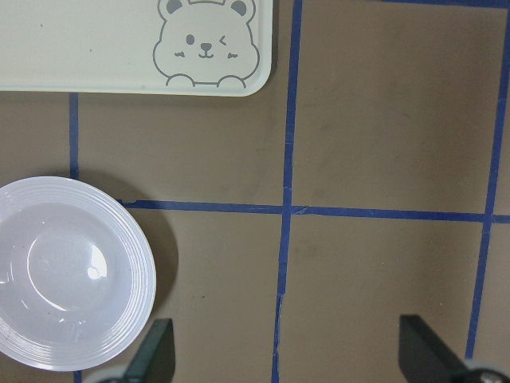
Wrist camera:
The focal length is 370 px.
<question>Does the end effector have to travel left to line up with the plate at (x=68, y=270)? Answer yes or no.</question>
<answer>Yes.</answer>
<question>10 centimetres forward along the gripper axis — would that still leave it short of the plate at (x=68, y=270)? Answer yes or no.</question>
<answer>Yes.</answer>
